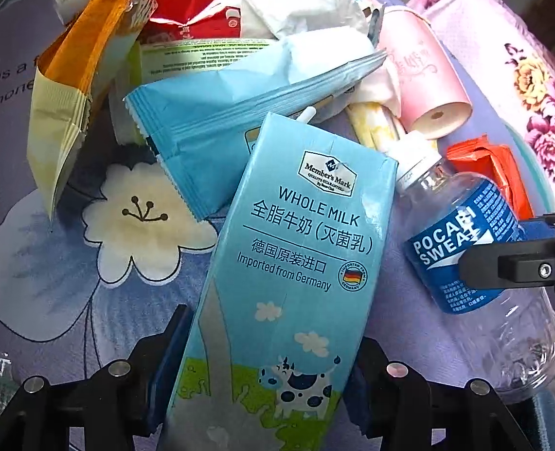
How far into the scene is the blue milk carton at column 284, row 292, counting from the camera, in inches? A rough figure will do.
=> 3 inches
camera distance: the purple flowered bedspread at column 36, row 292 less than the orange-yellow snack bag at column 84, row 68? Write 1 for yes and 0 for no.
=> 0
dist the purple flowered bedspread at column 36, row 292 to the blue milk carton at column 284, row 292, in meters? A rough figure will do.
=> 0.12 meters
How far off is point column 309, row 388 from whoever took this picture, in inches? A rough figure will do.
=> 3 inches
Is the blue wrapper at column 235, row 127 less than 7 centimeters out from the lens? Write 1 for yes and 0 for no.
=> 0
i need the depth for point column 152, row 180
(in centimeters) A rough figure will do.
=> 14 centimeters
